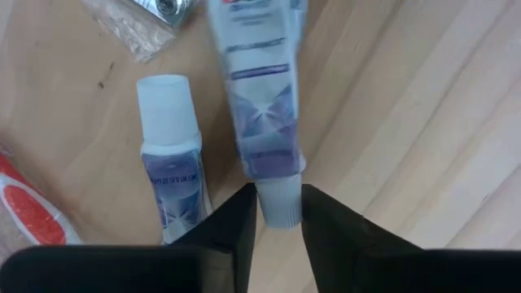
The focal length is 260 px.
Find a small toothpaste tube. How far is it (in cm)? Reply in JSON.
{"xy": [172, 143], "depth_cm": 7.8}
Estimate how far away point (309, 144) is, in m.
0.109
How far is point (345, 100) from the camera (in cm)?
10.4
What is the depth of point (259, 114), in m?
0.081
